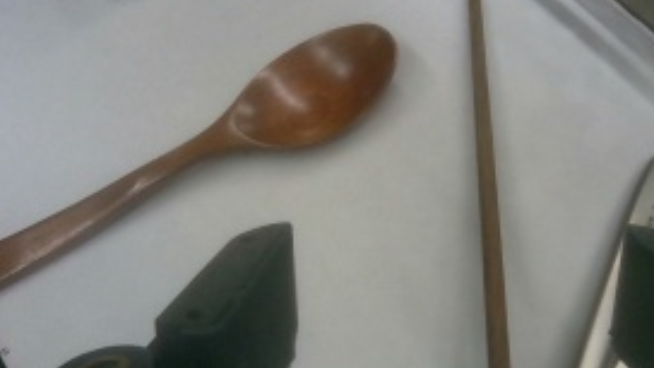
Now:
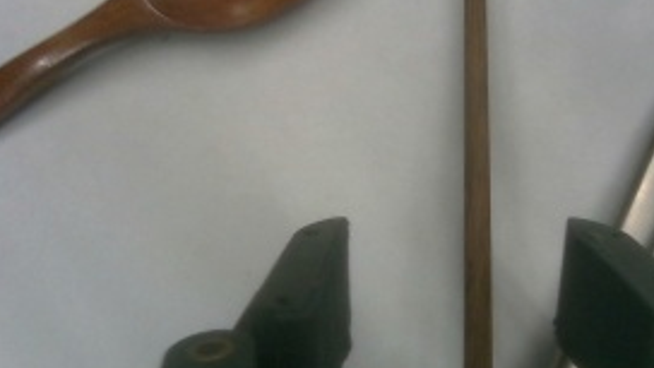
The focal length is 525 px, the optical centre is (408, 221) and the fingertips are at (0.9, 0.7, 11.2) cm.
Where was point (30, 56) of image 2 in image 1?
[146, 169]
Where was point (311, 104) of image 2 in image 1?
[358, 202]
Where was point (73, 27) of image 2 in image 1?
[181, 147]
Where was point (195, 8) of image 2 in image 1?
[273, 132]
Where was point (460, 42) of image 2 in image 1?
[472, 154]
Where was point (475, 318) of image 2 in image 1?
[497, 361]
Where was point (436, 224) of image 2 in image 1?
[459, 293]
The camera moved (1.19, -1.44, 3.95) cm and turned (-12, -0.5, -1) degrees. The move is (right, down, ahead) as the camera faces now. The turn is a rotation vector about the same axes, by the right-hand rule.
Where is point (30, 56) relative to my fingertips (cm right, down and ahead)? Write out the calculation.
In image 1: (146, 169)
Lens distortion: small
Corrected for the turn = (146, 169) rotated by (12, 0.5, 1) degrees = (142, 50)
Shift in x = 142 - 30 = 112 px
Pixels from centre = 142 - 408 = -266 px
Depth = (focal length * move right - pixels from centre * move ahead) / shift = (525 * 1.19 - (-266) * 3.95) / 112 = (624.75 - (-1050.7)) / 112 = 1675.45 / 112 = 15.0 cm
Right of the camera = (x - centre x) * depth / focal length = (30 - 408) * 15.0 / 525 = -10.8 cm
Down from the camera = (y - centre y) * depth / focal length = (56 - 221) * 15.0 / 525 = -4.7 cm
From the fingertips = (right, down, depth) - fingertips = (-10.8, -4.7, 15.0) - (0.9, 0.7, 11.2) = (-11.7, -5.4, 3.8) cm
If I closed now, would that point be between the fingertips? no
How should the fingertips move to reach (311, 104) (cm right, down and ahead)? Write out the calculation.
In image 1: (358, 202)
Lens distortion: small
Corrected for the turn = (358, 202) rotated by (12, 0.5, 1) degrees = (363, 89)
Shift in x = 363 - 311 = 52 px
Pixels from centre = 363 - 408 = -45 px
Depth = (focal length * move right - pixels from centre * move ahead) / shift = (525 * 1.19 - (-45) * 3.95) / 52 = (624.75 - (-177.75)) / 52 = 802.5 / 52 = 15.4 cm
Right of the camera = (x - centre x) * depth / focal length = (311 - 408) * 15.4 / 525 = -2.8 cm
Down from the camera = (y - centre y) * depth / focal length = (104 - 221) * 15.4 / 525 = -3.4 cm
From the fingertips = (right, down, depth) - fingertips = (-2.8, -3.4, 15.4) - (0.9, 0.7, 11.2) = (-3.7, -4.1, 4.2) cm
If I closed now, would that point be between the fingertips? no
